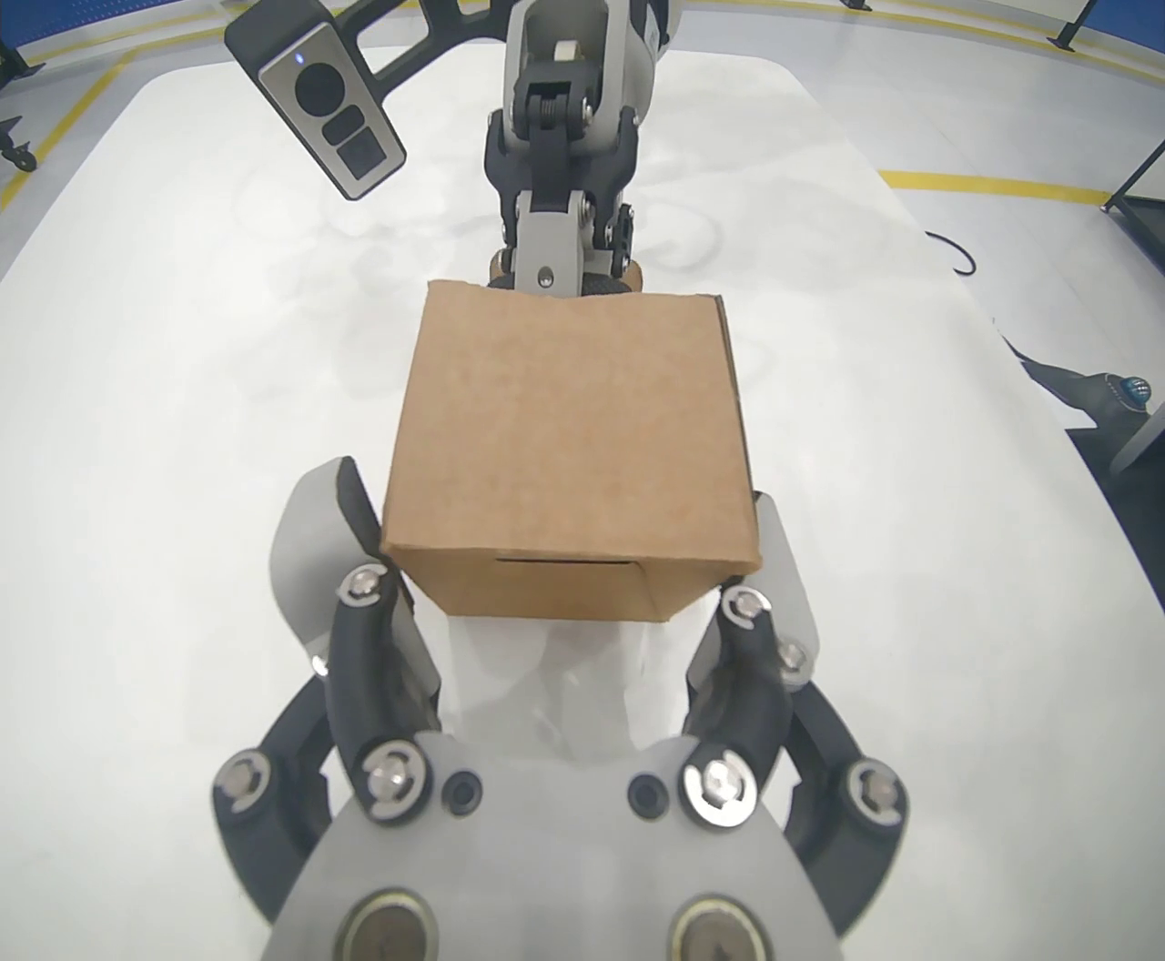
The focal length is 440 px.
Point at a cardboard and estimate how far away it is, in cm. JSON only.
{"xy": [572, 455], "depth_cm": 9.3}
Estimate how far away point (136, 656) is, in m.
0.14
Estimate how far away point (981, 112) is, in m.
1.57
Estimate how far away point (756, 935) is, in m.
0.04
